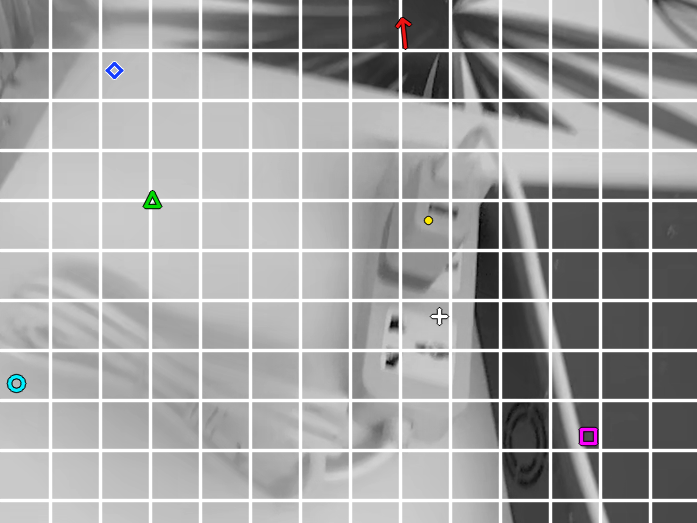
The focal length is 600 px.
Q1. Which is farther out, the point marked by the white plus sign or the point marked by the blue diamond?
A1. the point marked by the blue diamond

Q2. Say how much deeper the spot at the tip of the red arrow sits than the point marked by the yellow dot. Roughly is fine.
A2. 11cm

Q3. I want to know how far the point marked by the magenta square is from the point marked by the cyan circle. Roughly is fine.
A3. 27cm

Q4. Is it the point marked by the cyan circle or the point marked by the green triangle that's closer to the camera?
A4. the point marked by the cyan circle

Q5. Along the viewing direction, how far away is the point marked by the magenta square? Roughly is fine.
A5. 29cm

